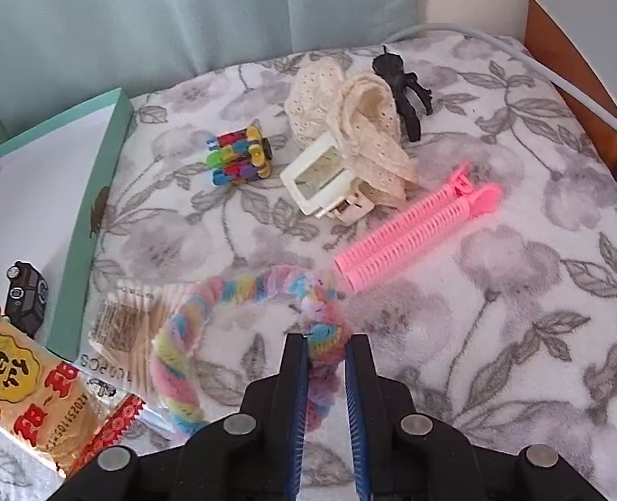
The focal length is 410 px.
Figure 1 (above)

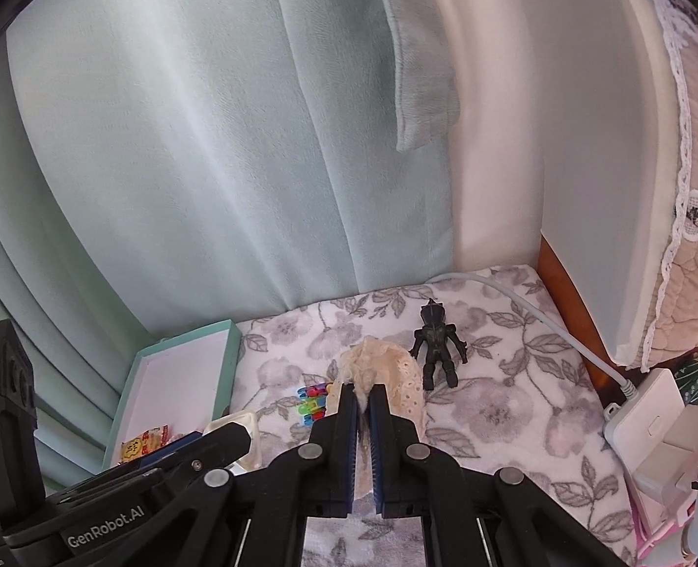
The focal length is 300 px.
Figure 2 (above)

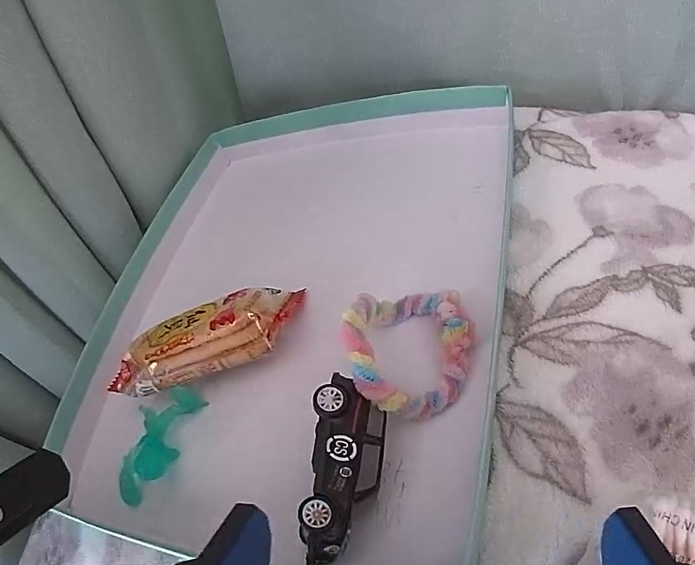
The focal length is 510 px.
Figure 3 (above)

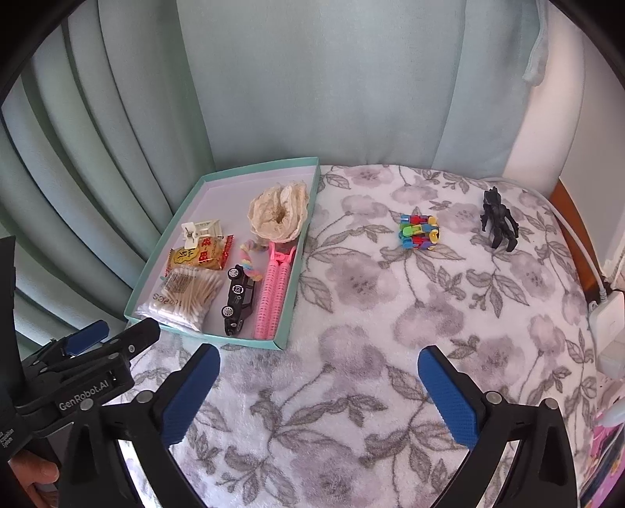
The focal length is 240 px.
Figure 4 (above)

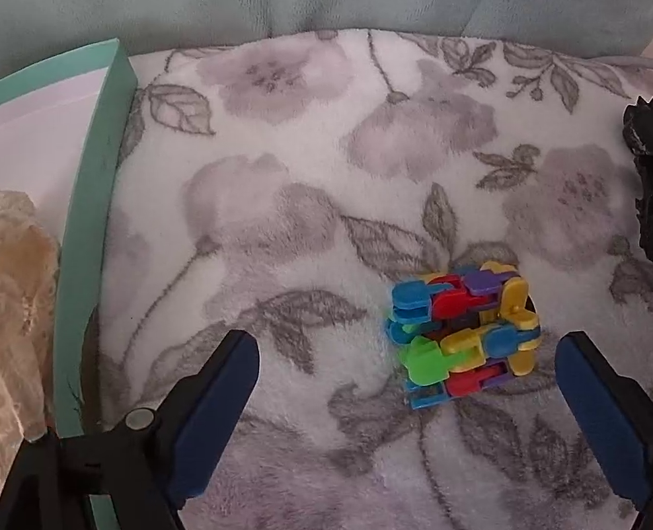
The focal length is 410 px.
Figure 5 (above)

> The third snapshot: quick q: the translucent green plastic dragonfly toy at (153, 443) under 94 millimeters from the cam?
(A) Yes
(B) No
(B) No
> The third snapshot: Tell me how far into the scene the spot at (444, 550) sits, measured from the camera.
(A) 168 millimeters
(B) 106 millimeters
(A) 168 millimeters
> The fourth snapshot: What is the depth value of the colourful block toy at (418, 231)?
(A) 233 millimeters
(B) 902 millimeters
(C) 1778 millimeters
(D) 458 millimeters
(A) 233 millimeters
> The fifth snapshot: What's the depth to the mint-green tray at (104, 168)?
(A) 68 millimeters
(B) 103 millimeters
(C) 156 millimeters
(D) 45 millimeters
(C) 156 millimeters
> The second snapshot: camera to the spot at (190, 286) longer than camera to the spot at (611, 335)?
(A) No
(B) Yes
(B) Yes
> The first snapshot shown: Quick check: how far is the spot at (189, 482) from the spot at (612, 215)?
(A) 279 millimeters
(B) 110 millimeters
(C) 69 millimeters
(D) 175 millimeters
(A) 279 millimeters
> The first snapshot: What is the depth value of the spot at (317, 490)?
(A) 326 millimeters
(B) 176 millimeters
(B) 176 millimeters
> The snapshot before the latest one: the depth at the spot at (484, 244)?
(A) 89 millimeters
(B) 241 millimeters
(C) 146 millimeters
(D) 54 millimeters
(B) 241 millimeters
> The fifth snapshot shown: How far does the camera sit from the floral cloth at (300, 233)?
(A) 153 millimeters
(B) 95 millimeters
(A) 153 millimeters
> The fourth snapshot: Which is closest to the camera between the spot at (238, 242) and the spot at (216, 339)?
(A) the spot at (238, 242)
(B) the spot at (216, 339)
(B) the spot at (216, 339)
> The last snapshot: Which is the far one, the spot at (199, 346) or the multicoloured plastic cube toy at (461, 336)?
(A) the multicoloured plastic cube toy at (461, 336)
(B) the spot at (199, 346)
(B) the spot at (199, 346)
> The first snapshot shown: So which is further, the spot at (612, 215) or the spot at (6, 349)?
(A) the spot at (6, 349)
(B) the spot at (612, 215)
(B) the spot at (612, 215)
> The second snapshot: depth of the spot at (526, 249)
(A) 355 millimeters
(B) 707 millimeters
(A) 355 millimeters
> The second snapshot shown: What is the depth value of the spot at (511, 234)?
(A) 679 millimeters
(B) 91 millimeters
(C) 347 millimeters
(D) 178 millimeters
(C) 347 millimeters
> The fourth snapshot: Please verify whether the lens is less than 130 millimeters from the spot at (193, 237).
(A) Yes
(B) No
(B) No
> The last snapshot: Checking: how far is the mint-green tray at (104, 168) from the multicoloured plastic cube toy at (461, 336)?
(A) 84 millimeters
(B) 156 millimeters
(B) 156 millimeters
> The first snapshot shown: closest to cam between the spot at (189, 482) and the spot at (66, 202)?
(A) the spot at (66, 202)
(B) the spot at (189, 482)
(B) the spot at (189, 482)
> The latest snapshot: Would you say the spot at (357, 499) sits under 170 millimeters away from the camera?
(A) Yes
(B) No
(A) Yes
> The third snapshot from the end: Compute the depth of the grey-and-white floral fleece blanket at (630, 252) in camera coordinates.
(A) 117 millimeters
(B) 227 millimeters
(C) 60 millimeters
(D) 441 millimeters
(B) 227 millimeters
